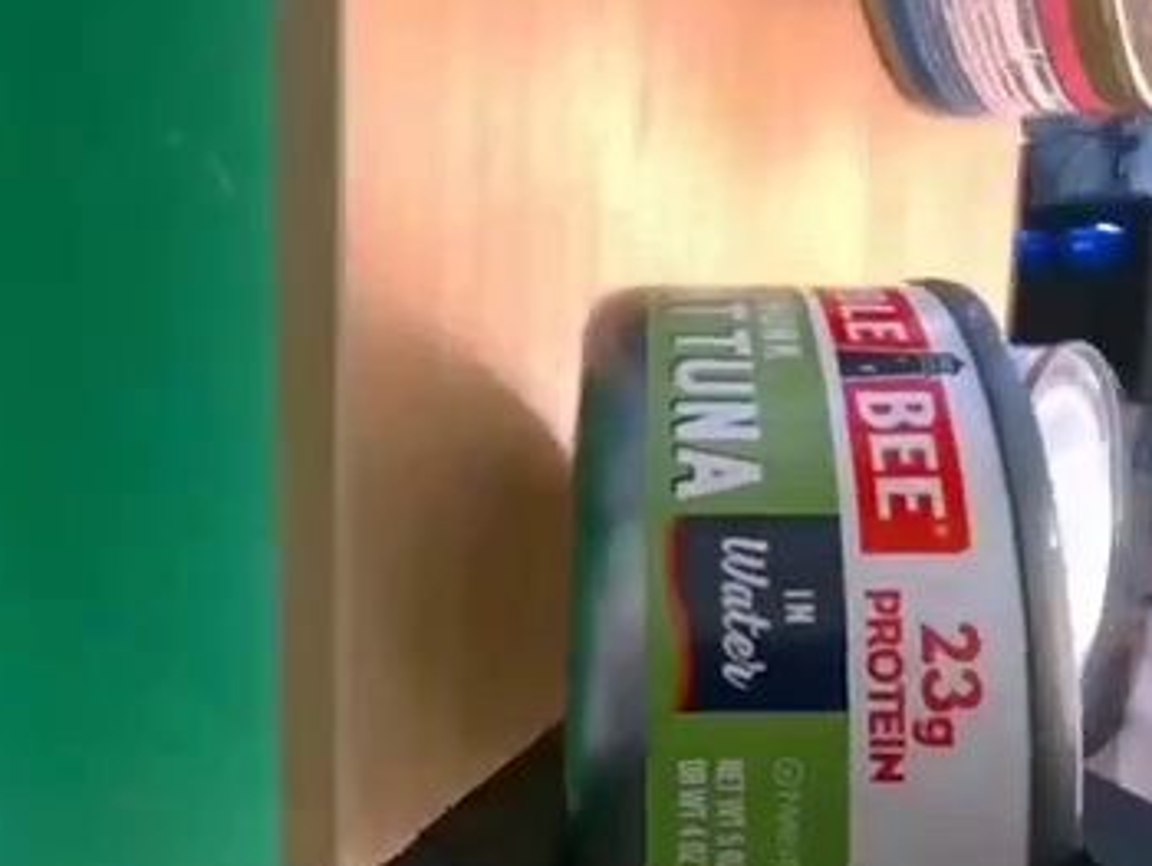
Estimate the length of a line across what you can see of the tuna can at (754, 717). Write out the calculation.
Physical size ≈ 3.4 cm
Edge pixels: (571, 717), (1077, 717)
Size in pixels = 1077 - 571 = 506 px
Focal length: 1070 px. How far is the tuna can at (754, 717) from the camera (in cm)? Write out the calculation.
Depth = focal length * physical size / size in pixels = 1070 * 3.4 / 506 = 7.2 cm
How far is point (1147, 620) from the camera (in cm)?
442.7
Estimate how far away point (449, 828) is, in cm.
7.6
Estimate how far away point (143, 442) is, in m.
0.25
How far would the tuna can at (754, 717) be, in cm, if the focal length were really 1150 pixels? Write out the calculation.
Depth = focal length * physical size / size in pixels = 1150 * 3.4 / 506 = 7.7 cm
